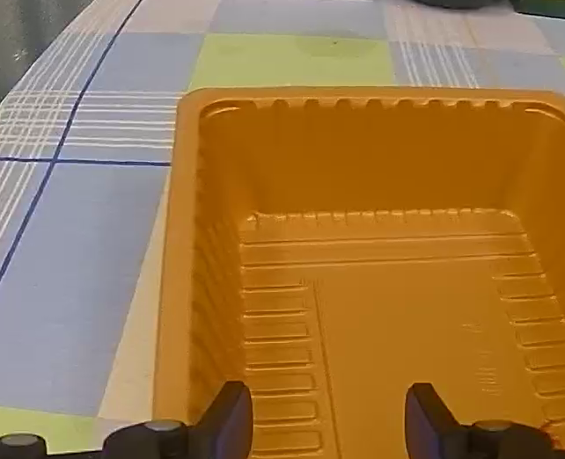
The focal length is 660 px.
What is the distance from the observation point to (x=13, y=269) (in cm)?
33.0

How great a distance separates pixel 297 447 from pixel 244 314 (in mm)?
74

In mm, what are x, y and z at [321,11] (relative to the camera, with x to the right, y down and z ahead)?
(33, -193, 561)

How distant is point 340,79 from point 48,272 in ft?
0.82

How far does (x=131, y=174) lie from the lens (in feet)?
1.27

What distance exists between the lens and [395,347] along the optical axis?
0.29 m

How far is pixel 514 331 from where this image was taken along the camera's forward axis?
30.0 cm

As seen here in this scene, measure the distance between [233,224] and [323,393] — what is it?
0.341ft

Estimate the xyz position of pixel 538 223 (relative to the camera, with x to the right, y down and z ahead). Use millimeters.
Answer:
(141, -3, 344)

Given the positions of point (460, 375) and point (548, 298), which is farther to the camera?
point (548, 298)

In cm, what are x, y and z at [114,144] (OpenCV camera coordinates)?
(-10.8, -5.4, 41.1)

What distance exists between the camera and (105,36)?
1.708 feet

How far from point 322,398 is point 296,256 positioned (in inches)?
3.39

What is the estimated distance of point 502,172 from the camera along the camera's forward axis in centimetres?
35.1

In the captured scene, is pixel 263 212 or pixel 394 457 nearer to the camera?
pixel 394 457

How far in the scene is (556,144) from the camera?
0.34 m

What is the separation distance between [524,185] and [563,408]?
136mm

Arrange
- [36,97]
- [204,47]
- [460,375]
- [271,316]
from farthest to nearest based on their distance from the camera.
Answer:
1. [204,47]
2. [36,97]
3. [271,316]
4. [460,375]

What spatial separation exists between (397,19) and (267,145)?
27.8 cm

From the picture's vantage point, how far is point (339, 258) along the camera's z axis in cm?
33.6

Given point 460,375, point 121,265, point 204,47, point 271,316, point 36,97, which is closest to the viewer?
point 460,375

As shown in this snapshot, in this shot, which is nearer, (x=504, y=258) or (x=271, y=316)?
(x=271, y=316)

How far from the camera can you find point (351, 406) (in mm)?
271
